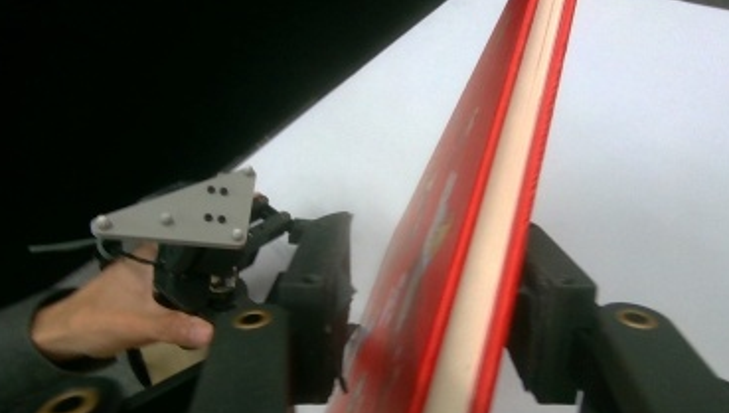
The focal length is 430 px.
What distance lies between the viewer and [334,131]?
1.430 ft

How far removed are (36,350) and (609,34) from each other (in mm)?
497

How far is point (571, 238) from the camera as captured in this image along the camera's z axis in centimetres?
28.5

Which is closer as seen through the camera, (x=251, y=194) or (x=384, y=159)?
(x=251, y=194)

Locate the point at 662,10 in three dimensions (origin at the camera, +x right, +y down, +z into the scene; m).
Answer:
(0.266, -0.174, 0.374)

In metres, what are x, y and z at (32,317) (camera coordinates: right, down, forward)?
(-0.207, 0.069, 0.272)

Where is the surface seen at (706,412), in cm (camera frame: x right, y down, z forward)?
(4.0, 2.4, 4.7)

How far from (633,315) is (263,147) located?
430 mm

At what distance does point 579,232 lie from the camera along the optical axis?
285 millimetres

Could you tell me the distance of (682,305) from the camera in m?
0.238

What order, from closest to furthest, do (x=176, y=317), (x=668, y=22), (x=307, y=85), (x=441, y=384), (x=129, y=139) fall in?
(x=441, y=384), (x=176, y=317), (x=668, y=22), (x=129, y=139), (x=307, y=85)

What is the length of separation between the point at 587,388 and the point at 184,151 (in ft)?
1.624

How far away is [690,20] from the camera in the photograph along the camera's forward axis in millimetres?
357

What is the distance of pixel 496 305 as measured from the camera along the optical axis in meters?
0.061

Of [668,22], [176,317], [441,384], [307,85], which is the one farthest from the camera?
[307,85]

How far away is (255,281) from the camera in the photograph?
36.5 centimetres

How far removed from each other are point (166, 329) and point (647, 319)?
0.250 meters

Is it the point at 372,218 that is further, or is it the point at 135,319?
the point at 372,218

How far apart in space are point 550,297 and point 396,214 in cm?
28.1

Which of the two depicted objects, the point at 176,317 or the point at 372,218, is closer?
the point at 176,317

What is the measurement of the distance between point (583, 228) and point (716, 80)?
16.4 cm

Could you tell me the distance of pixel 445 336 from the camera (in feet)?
0.199

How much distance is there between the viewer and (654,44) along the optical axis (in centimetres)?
35.6
